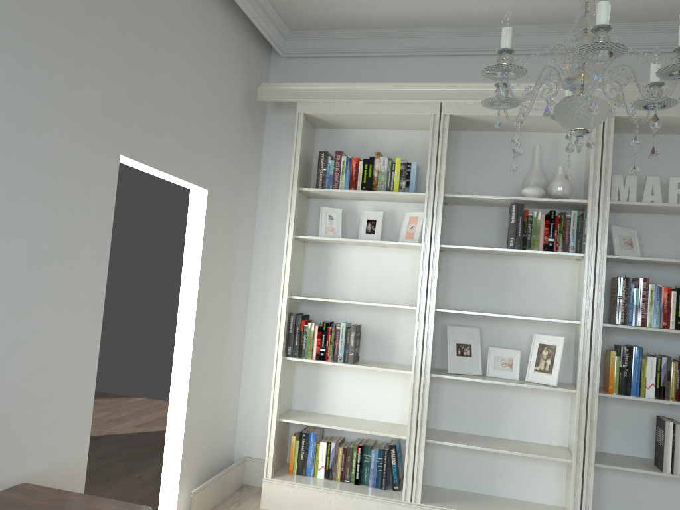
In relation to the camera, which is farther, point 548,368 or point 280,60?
point 280,60

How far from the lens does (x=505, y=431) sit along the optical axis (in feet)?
12.7

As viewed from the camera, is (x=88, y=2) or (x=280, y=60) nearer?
(x=88, y=2)

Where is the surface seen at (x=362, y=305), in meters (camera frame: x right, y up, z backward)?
(0.16, -0.36, -4.17)

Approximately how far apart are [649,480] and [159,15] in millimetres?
3912

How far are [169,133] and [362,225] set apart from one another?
1498mm

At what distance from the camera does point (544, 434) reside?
3.82 m

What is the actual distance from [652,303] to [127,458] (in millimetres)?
3918

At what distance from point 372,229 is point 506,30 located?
8.19 feet

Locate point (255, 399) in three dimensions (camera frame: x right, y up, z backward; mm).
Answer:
(-619, -1055, -4303)

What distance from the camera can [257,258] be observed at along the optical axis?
438 centimetres

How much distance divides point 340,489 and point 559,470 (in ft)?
4.64

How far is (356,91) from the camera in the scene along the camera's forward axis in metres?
3.87

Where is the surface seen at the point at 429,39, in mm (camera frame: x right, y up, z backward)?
(631, 1523, -4162)

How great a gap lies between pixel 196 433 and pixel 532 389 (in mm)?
2181

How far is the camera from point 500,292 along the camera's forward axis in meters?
3.95

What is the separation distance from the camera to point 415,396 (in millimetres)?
3666

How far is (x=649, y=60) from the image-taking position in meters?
3.85

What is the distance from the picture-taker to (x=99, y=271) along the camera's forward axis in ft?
8.69

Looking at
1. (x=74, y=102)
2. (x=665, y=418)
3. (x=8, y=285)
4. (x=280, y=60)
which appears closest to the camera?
(x=8, y=285)

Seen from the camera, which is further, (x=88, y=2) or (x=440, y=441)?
(x=440, y=441)

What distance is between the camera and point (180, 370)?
3.56m

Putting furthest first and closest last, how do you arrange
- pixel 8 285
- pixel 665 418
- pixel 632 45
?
pixel 632 45 > pixel 665 418 > pixel 8 285
